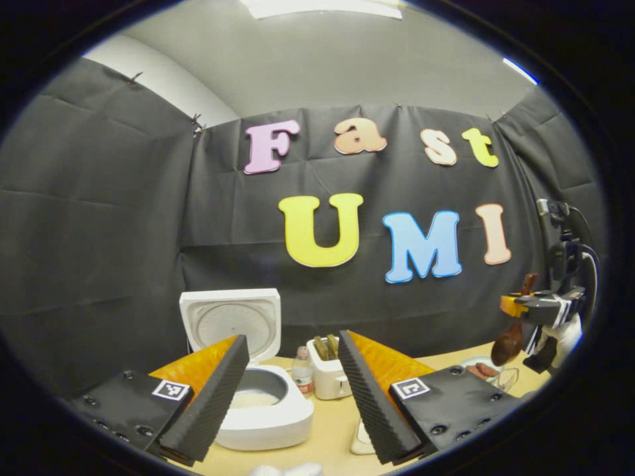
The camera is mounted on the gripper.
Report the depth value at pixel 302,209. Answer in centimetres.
94
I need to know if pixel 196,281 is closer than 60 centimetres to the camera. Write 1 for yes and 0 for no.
0
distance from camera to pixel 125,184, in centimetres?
60
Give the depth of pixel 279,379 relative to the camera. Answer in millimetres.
484
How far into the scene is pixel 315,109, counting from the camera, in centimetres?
103
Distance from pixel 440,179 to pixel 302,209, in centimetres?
71
